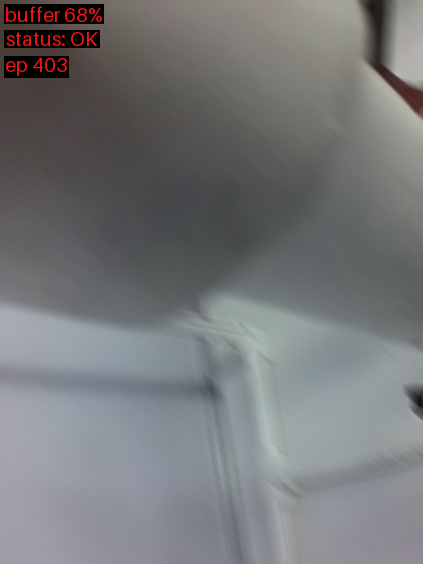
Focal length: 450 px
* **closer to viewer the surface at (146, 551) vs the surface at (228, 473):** The surface at (146, 551).
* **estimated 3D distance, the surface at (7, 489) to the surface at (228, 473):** 0.307 m.
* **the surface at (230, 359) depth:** 0.651 m.
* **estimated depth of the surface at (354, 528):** 0.423 m.
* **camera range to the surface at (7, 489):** 0.434 m.
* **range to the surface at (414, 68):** 0.496 m.
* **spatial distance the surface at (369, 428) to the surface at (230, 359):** 0.254 m.
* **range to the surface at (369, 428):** 0.445 m.
